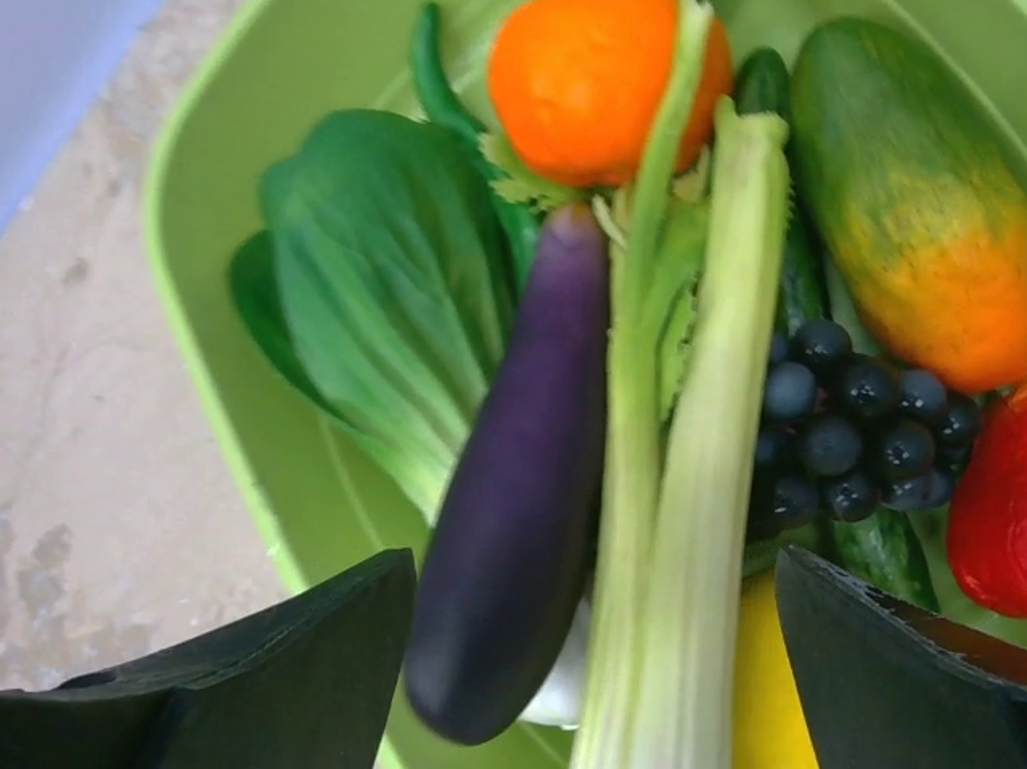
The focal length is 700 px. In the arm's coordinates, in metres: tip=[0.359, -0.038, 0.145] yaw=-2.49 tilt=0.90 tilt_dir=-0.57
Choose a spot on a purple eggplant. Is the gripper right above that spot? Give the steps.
Purple eggplant: pixel (516, 479)
Spot straight below the gripper: (652, 541)
Gap right in the image ≈ -0.041 m
Gap up in the image ≈ 0.015 m
Image right, in the arm's axes = (cos(yaw), sin(yaw)) = (cos(-2.49), sin(-2.49)) = (-0.795, -0.606)
Image up, in the arm's axes = (-sin(yaw), cos(yaw)) = (0.606, -0.795)
Move = gap right · image right + gap up · image up = -0.041 · (-0.795, -0.606) + 0.015 · (0.606, -0.795) = (0.042, 0.013) m
Goal = tip + move = (0.359, -0.038) + (0.042, 0.013) = (0.401, -0.025) m
Distance to move = √(0.042² + 0.013²) = 0.044 m
Lined up (within 0.02 m)? 0.044 ≥ 0.02, so no
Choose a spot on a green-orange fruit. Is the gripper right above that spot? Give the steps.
Green-orange fruit: pixel (918, 191)
Spot straight below the gripper: (652, 541)
Gap right in the image ≈ 0.070 m
Gap up in the image ≈ 0.094 m
Image right, in the arm's axes = (cos(yaw), sin(yaw)) = (cos(-2.49), sin(-2.49)) = (-0.795, -0.606)
Image up, in the arm's axes = (-sin(yaw), cos(yaw)) = (0.606, -0.795)
Move = gap right · image right + gap up · image up = 0.070 · (-0.795, -0.606) + 0.094 · (0.606, -0.795) = (0.001, -0.117) m
Goal = tip + move = (0.359, -0.038) + (0.001, -0.117) = (0.360, -0.155) m
Distance to move = √(0.001² + (-0.117)²) = 0.117 m
Lined up (within 0.02 m)? 0.117 ≥ 0.02, so no
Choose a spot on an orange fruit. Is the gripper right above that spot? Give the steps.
Orange fruit: pixel (589, 77)
Spot straight below the gripper: (652, 541)
Gap right in the image ≈ -0.020 m
Gap up in the image ≈ 0.136 m
Image right, in the arm's axes = (cos(yaw), sin(yaw)) = (cos(-2.49), sin(-2.49)) = (-0.795, -0.606)
Image up, in the arm's axes = (-sin(yaw), cos(yaw)) = (0.606, -0.795)
Move = gap right · image right + gap up · image up = -0.020 · (-0.795, -0.606) + 0.136 · (0.606, -0.795) = (0.098, -0.096) m
Goal = tip + move = (0.359, -0.038) + (0.098, -0.096) = (0.457, -0.134) m
Distance to move = √(0.098² + (-0.096)²) = 0.137 m
Lined up (within 0.02 m)? 0.137 ≥ 0.02, so no
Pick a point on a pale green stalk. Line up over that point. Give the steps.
Pale green stalk: pixel (695, 479)
Spot straight below the gripper: (652, 541)
Gap right in the image ≈ 0.011 m
Gap up in the image ≈ 0.016 m
Image right, in the arm's axes = (cos(yaw), sin(yaw)) = (cos(-2.49), sin(-2.49)) = (-0.795, -0.606)
Image up, in the arm's axes = (-sin(yaw), cos(yaw)) = (0.606, -0.795)
Move = gap right · image right + gap up · image up = 0.011 · (-0.795, -0.606) + 0.016 · (0.606, -0.795) = (0.001, -0.019) m
Goal = tip + move = (0.359, -0.038) + (0.001, -0.019) = (0.360, -0.057) m
Distance to move = √(0.001² + (-0.019)²) = 0.019 m
Lined up to begin with (within 0.02 m)? 0.019 < 0.02, so yes
